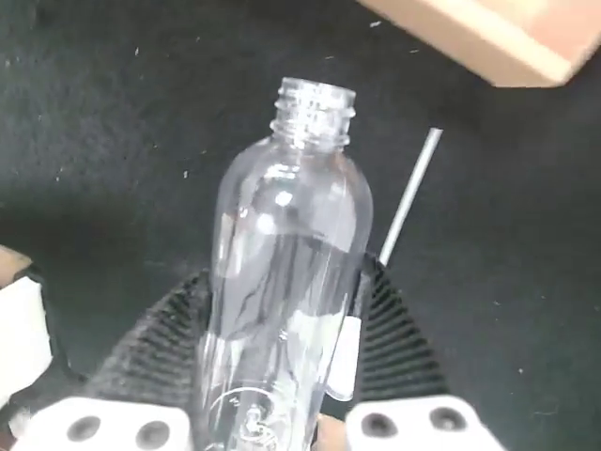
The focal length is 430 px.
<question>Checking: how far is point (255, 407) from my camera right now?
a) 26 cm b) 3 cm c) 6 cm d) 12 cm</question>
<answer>d</answer>
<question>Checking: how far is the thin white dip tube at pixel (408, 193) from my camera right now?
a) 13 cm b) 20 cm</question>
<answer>b</answer>
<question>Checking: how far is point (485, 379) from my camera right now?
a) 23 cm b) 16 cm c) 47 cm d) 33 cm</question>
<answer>a</answer>
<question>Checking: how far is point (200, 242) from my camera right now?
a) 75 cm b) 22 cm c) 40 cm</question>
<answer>b</answer>
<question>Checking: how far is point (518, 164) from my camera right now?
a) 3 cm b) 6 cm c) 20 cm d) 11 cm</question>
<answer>c</answer>
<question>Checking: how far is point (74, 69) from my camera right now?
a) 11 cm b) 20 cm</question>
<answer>b</answer>
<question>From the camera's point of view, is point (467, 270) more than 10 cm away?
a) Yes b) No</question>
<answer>a</answer>
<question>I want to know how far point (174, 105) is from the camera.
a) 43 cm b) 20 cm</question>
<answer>b</answer>
